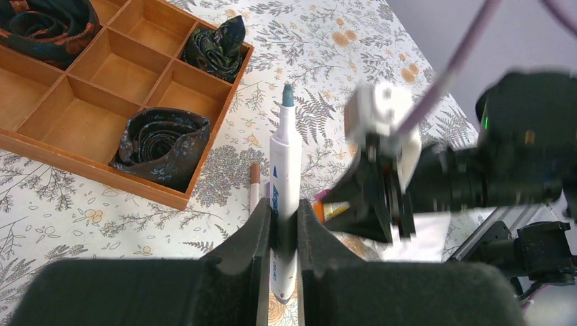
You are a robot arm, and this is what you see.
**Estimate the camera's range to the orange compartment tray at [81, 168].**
About 30.2 centimeters from the camera.

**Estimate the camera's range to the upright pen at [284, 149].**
About 10.7 centimeters from the camera.

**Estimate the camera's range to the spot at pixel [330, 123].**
About 51.1 centimeters from the camera.

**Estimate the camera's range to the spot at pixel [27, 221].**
About 29.2 centimeters from the camera.

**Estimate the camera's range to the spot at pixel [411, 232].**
About 26.0 centimeters from the camera.

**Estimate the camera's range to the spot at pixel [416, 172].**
About 24.8 centimeters from the camera.

